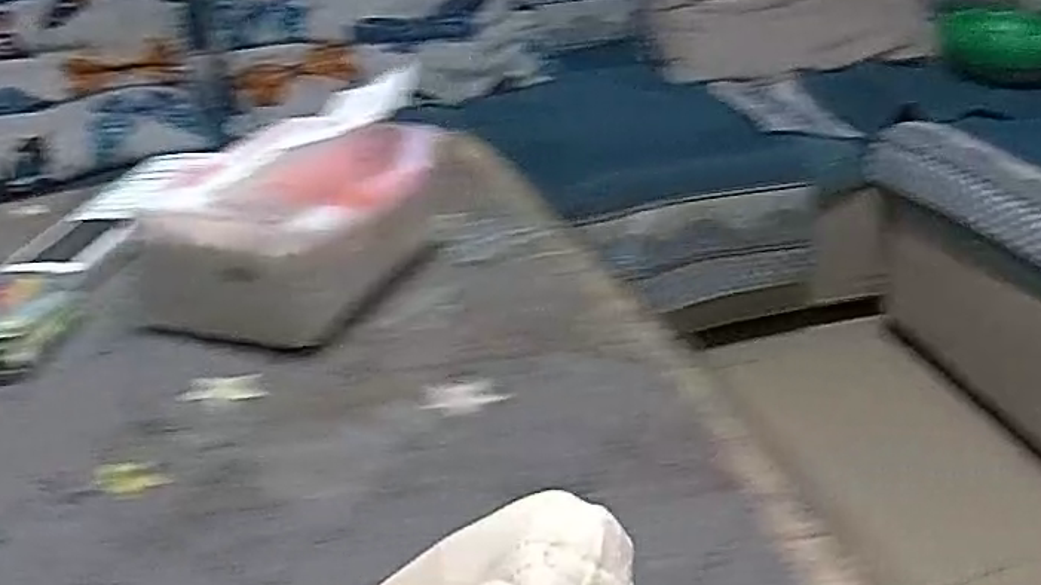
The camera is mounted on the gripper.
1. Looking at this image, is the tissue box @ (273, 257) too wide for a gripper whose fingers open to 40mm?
Yes
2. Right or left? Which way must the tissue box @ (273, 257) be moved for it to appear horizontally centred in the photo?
Right
